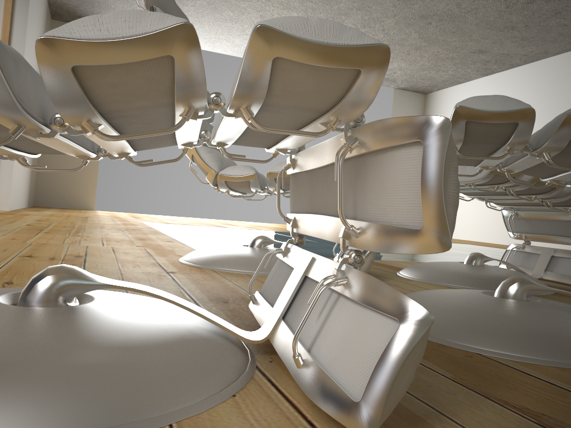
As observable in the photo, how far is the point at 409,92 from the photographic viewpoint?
853cm

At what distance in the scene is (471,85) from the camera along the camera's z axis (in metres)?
7.61

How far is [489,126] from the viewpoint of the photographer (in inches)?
32.0

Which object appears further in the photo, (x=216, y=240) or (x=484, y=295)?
(x=216, y=240)

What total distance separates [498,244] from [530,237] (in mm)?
5077

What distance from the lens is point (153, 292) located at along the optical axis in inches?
25.5

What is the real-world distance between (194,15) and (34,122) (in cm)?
591

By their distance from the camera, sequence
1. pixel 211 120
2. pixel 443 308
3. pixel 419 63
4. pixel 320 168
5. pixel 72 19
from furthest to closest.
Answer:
pixel 419 63 → pixel 72 19 → pixel 211 120 → pixel 443 308 → pixel 320 168

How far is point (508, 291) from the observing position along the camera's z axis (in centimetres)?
100

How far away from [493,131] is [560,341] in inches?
14.1

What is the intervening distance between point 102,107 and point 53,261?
1149mm

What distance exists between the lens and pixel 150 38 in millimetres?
390

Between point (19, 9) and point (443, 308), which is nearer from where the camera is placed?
point (443, 308)

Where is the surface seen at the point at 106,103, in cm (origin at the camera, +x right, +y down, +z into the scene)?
(-16, -9, 45)

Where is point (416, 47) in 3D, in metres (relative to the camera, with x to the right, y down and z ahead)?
(1.68, -1.95, 6.37)

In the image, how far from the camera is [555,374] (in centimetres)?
72

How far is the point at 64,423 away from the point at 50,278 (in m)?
0.24

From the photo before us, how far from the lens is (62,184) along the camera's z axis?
6.52 metres

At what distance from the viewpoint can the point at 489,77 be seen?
7.26 m

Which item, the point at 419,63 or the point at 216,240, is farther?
the point at 419,63

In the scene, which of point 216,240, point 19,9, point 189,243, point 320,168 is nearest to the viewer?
point 320,168

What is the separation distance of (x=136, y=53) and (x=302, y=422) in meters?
0.37

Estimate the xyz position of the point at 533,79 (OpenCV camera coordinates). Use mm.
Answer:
(3277, -1573, 6520)
